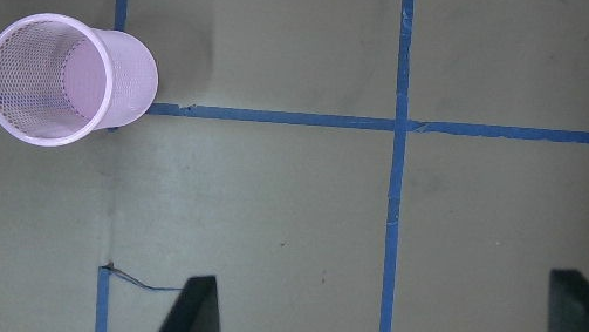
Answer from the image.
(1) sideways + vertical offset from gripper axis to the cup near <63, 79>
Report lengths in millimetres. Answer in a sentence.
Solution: To line the gripper up with the cup near <63, 79> in its own frame, it should move 249 mm left and 31 mm up.
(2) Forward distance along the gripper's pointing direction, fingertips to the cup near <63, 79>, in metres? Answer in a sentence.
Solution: Along the tool axis, the cup near <63, 79> sits beyond the tool tip by 0.310 m.
